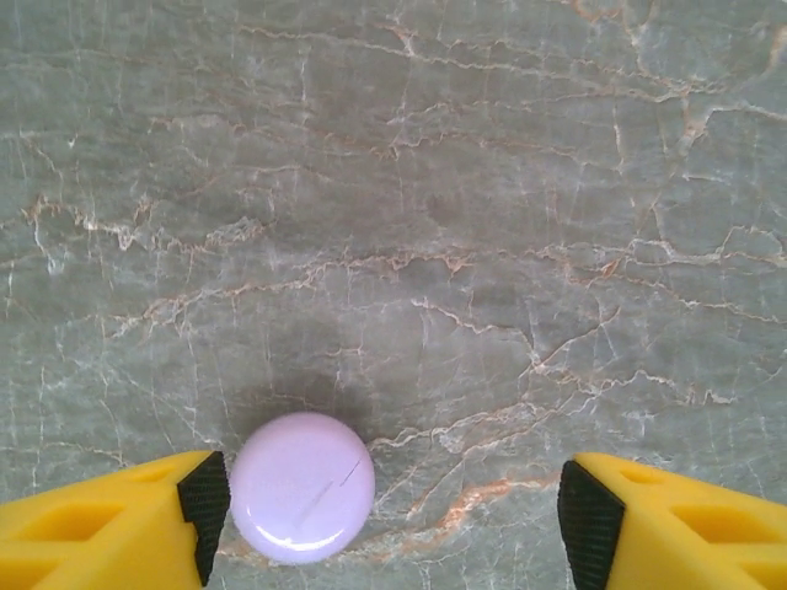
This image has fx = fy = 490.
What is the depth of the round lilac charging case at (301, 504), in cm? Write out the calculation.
Actual size ≈ 4.9 cm
Endpoints: (301, 412), (301, 563)
Apparent size = 563 − 412 = 151 px
Distance from the camera = focal length × actual size ÷ apparent size = 490 × 4.9 ÷ 151 = 15.9 cm
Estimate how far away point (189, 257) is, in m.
0.180
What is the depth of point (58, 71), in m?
0.180
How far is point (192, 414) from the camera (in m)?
0.175
